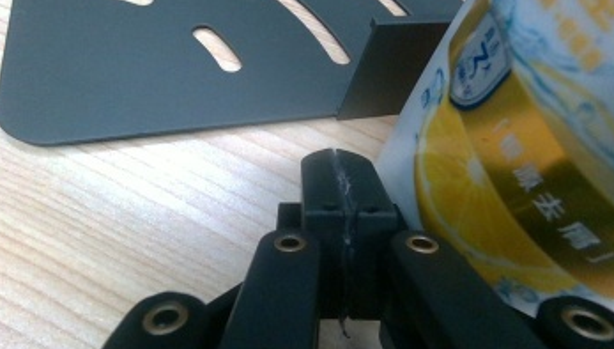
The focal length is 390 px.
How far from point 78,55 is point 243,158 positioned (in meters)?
0.067

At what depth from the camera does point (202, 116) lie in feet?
0.399

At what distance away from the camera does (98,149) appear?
0.110m

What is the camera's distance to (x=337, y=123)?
13.2cm

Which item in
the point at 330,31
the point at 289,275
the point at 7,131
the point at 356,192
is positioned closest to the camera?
the point at 289,275

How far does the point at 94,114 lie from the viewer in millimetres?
114

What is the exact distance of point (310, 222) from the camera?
7.9 centimetres

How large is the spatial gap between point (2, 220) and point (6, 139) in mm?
26

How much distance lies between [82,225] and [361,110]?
9.2cm

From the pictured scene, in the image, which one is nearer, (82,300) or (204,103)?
(82,300)

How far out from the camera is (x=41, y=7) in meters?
0.132

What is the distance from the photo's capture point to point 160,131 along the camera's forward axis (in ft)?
0.380

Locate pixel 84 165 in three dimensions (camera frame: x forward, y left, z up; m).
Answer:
(0.107, 0.063, 0.003)

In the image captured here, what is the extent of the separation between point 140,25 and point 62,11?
0.090ft

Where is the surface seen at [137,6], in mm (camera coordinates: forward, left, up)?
(142, 64, 64)

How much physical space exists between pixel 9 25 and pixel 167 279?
0.105m

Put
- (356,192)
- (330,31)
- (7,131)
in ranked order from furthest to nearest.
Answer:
(330,31) → (7,131) → (356,192)

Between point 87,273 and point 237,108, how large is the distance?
2.55 inches

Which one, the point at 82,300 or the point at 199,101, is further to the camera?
the point at 199,101

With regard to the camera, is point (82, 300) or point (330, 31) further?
point (330, 31)

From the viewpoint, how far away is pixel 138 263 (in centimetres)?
9.6

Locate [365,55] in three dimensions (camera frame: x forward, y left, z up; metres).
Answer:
(0.112, -0.017, 0.035)

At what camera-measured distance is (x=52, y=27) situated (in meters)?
0.128
